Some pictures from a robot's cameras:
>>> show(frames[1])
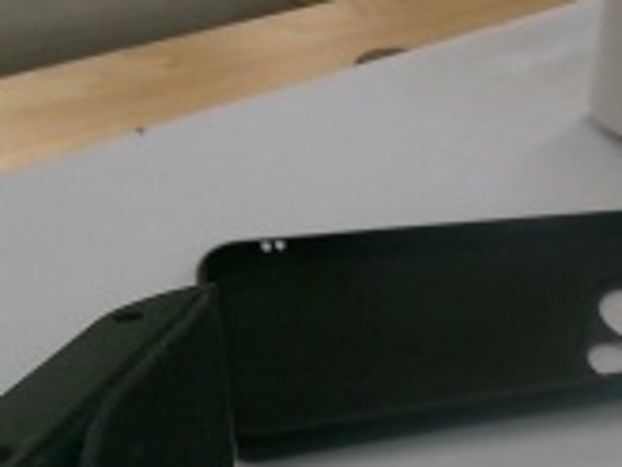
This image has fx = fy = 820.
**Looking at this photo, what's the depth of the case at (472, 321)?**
23.9 cm.

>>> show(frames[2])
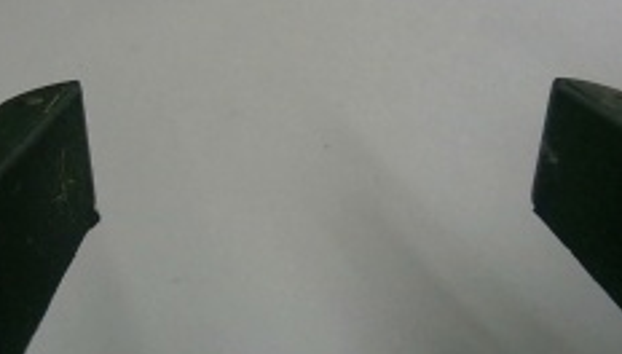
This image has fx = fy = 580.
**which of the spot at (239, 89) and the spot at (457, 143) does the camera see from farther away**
The spot at (239, 89).

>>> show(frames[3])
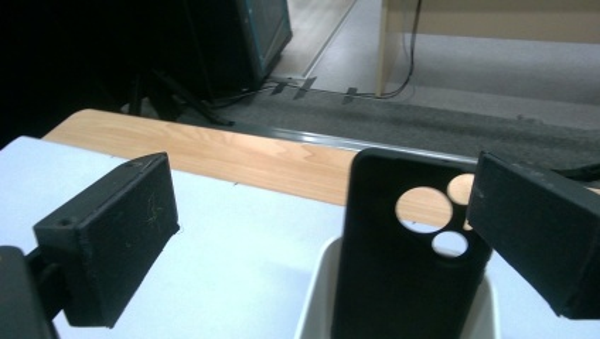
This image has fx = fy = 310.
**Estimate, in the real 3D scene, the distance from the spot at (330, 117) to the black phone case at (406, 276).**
131.9 cm.

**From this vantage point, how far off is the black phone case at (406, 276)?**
17.7 cm.

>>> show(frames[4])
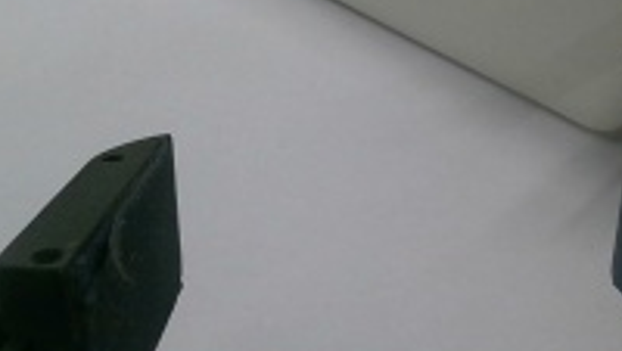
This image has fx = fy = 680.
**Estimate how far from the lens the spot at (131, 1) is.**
38.6 cm.

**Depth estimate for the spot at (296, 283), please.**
23.7 cm.

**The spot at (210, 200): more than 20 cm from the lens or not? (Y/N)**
Y.

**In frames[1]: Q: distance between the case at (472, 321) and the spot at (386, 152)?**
10.0 cm.

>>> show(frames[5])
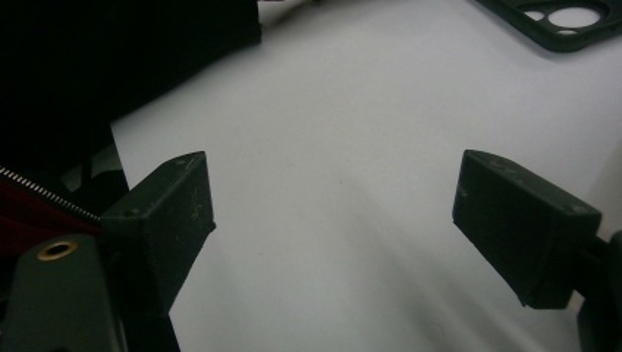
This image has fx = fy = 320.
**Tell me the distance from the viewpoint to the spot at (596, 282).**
6.3 cm.

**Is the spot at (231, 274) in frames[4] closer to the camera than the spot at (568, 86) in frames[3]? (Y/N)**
Y.

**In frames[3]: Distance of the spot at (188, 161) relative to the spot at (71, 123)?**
27.4 cm.

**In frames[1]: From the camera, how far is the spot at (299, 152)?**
31.7 cm.

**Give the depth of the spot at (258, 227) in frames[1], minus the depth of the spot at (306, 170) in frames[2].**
9.6 cm.

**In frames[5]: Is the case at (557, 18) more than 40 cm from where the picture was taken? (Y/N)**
N.

